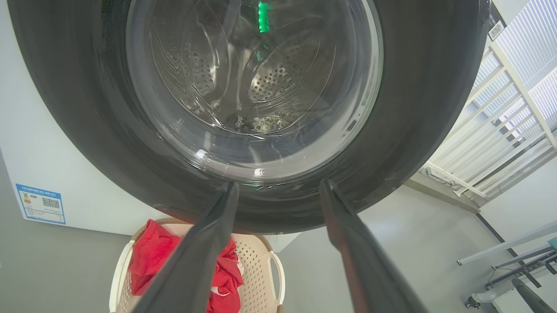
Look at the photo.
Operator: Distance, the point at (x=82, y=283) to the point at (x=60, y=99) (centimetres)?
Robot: Approximately 38.9 cm.
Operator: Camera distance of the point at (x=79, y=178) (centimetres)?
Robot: 35.3 cm.
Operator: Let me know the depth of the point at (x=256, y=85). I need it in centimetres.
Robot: Maybe 33.4 cm.
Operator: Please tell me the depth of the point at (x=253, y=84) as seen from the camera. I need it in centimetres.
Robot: It's 33.2 cm away.
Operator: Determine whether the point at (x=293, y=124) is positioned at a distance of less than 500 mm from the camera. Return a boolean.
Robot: True
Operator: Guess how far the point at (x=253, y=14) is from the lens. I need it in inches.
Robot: Maybe 10.3 in.
